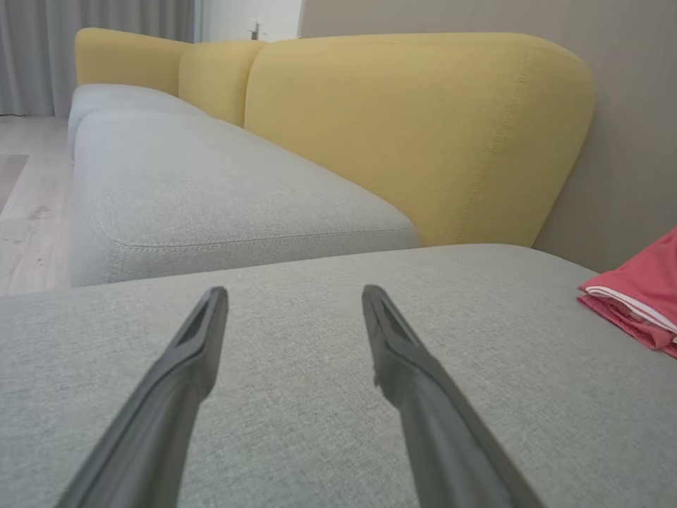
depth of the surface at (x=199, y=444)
13.5 centimetres

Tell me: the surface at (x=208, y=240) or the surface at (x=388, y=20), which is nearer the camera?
the surface at (x=208, y=240)

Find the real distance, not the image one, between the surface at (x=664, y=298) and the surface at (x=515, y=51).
46.7 centimetres

